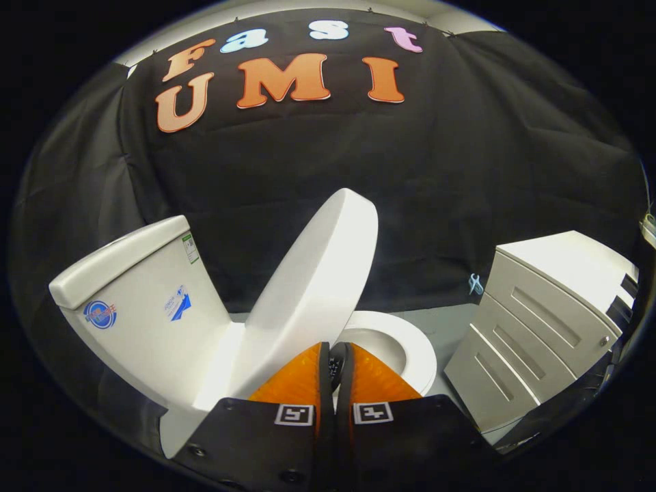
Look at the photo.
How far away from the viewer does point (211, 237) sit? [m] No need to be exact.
1.02 m.

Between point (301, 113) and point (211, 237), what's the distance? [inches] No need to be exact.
31 in.

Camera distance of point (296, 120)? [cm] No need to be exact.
80 cm.

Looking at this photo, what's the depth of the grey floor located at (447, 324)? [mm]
854 mm.

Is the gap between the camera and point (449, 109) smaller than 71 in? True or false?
True.

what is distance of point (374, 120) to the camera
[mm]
822 mm.

